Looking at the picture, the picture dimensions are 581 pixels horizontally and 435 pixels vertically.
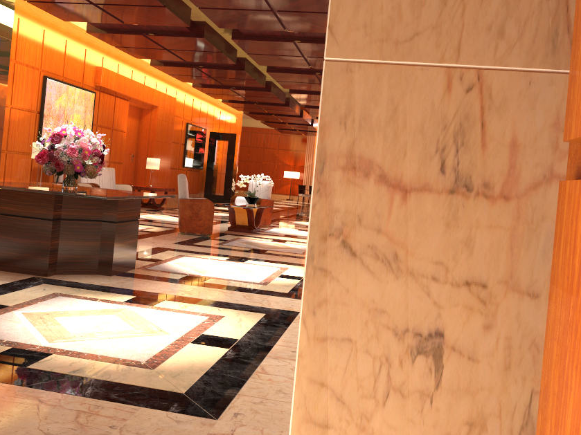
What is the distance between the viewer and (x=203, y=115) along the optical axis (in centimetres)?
2114

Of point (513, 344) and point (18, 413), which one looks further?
point (18, 413)

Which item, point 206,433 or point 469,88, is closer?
point 469,88

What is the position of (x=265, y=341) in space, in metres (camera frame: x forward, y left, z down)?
(3.87, 0.16, 0.77)

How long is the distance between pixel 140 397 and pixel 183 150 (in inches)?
683

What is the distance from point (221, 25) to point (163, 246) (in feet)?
11.6

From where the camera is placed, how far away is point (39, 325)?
3727 mm

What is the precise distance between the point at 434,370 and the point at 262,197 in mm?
12171

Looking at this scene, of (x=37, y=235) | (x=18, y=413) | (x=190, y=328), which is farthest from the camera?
(x=37, y=235)

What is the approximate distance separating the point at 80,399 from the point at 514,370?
7.32 feet

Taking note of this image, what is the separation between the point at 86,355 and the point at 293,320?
1.69m

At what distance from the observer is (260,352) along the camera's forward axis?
3.63 metres

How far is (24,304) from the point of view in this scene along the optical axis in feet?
13.8

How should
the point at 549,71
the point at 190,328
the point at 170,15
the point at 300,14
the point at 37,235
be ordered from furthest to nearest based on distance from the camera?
the point at 170,15 → the point at 300,14 → the point at 37,235 → the point at 190,328 → the point at 549,71

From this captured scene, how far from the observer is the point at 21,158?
11.1 metres

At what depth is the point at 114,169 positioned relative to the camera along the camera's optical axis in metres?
14.2

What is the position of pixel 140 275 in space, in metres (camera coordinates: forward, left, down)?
(5.76, 1.40, 0.54)

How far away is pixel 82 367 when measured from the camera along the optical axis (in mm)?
3051

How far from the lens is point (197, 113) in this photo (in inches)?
806

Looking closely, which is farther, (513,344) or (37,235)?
(37,235)

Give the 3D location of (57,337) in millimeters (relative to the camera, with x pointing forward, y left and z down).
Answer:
(3507, 1325, 685)

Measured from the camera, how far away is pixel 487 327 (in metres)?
0.86

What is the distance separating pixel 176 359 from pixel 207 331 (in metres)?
0.66
